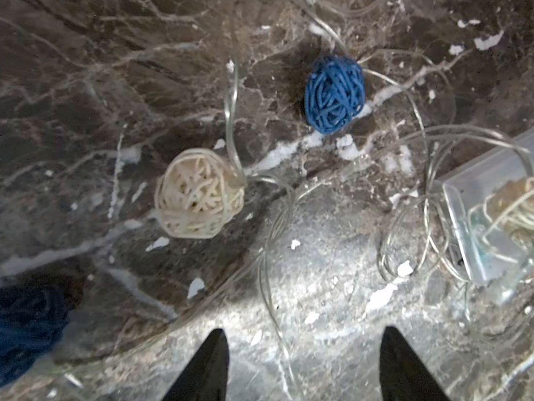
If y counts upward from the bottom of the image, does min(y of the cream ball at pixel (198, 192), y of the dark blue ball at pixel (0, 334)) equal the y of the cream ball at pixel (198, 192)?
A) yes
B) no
B
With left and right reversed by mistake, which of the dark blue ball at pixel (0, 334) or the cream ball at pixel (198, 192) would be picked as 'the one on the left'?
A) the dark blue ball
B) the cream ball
B
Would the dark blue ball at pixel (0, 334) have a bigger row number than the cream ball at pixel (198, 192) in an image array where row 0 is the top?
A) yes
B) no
A
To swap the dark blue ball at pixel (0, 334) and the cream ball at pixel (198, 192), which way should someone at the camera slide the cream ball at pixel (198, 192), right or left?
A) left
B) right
A
